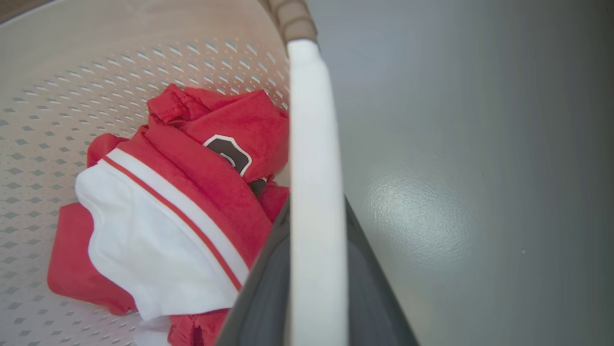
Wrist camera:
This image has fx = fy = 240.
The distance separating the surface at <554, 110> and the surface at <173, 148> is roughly 280 mm.
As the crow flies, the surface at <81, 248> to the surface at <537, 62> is 385 mm.
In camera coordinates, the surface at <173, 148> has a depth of 155 mm.
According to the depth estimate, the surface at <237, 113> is 156 mm from the camera.
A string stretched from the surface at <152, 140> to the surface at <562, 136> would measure 297 mm.
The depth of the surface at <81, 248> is 165 mm.
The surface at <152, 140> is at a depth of 160 mm.
